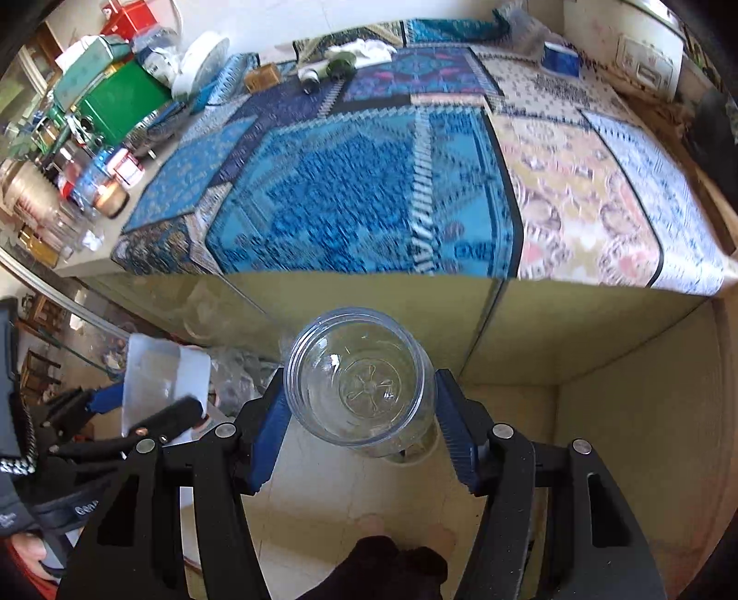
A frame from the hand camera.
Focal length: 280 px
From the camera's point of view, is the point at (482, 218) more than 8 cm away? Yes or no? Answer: yes
